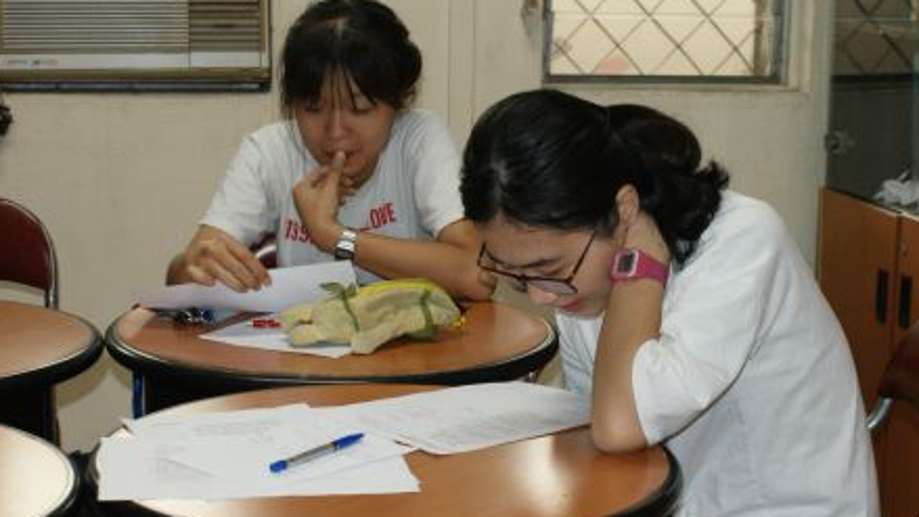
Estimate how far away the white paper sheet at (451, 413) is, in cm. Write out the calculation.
Edges: (367, 433), (583, 398)
True size across the line of sight ≈ 26.9 cm
Apparent size = √((583 − 367)² + (433 − 398)²) = 219 px
Focal length ≈ 1400 px
Distance = focal length × true size / apparent size = 1400 × 26.9 / 219 = 172.0 cm
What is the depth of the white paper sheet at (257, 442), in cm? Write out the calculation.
Edges: (96, 458), (408, 448)
True size across the line of sight ≈ 33.8 cm
Apparent size = √((408 − 96)² + (458 − 448)²) = 312 px
Distance = focal length × true size / apparent size = 1400 × 33.8 / 312 = 151.7 cm
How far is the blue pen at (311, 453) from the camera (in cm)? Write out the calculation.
Edges: (269, 470), (364, 435)
True size across the line of sight ≈ 11.1 cm
Apparent size = √((364 − 269)² + (470 − 435)²) = 101 px
Distance = focal length × true size / apparent size = 1400 × 11.1 / 101 = 153.9 cm
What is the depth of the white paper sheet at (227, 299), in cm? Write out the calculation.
Edges: (143, 306), (356, 271)
True size across the line of sight ≈ 35.5 cm
Apparent size = √((356 − 143)² + (306 − 271)²) = 216 px
Distance = focal length × true size / apparent size = 1400 × 35.5 / 216 = 230.1 cm
